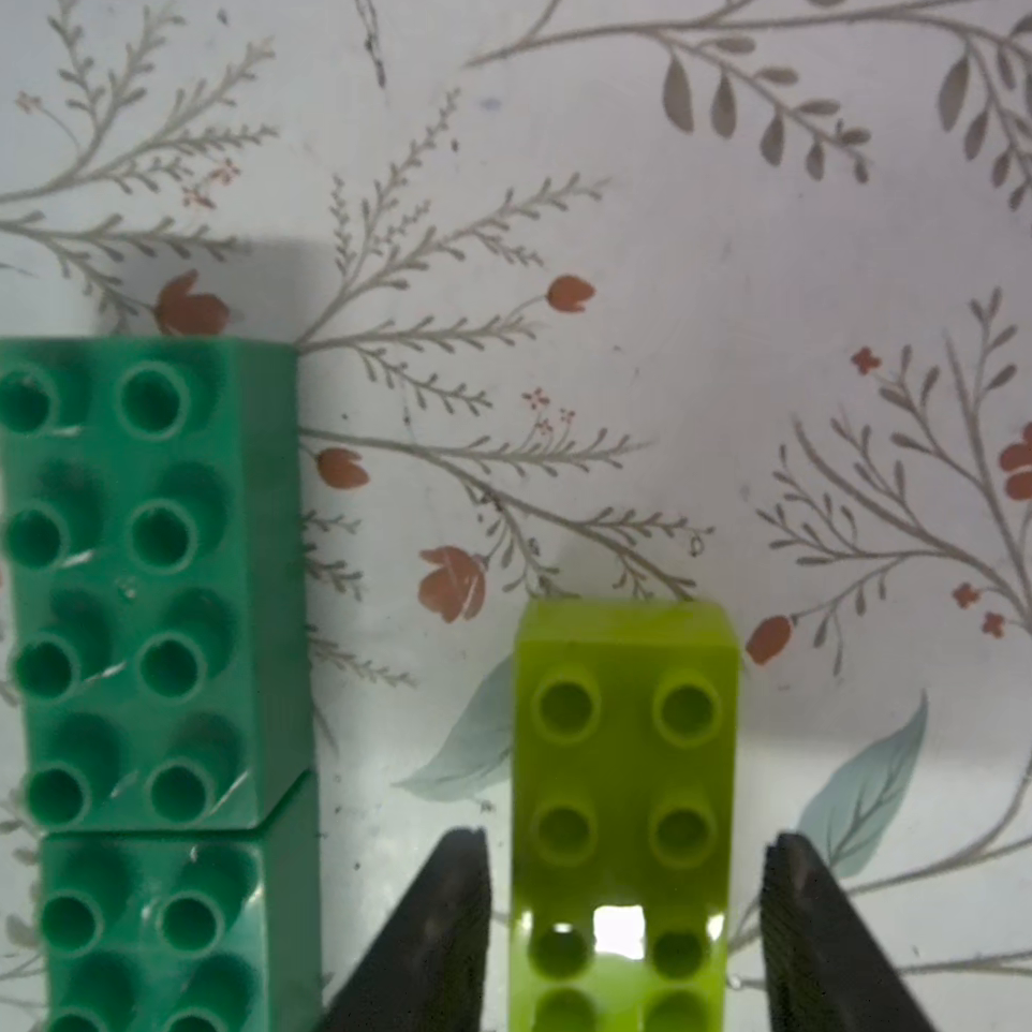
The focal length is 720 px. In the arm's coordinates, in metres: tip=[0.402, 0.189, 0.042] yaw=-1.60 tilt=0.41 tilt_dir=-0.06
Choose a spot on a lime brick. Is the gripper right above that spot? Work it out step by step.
Lime brick: at (619, 720)
Spot straight below the gripper: (629, 874)
Error right in the picture ~ -0.002 m
Error up in the picture ~ 0.020 m
Picture right, in the arm's axes = (cos(yaw), sin(yaw)) = (cos(-1.60), sin(-1.60)) = (-0.029, -1.000)
Picture up, in the arm's axes = (-sin(yaw), cos(yaw)) = (1.000, -0.029)
Move = error right * picture right + error up * picture up = -0.002 * (-0.029, -1.000) + 0.020 * (1.000, -0.029) = (0.020, 0.001) m
Goal = tip + move = (0.402, 0.189) + (0.020, 0.001) = (0.422, 0.190) m
Distance to move = sqrt(0.020**2 + 0.001**2) = 0.02002 m
Lined up (within 0.02 m)? 0.02002 >= 0.02, so no
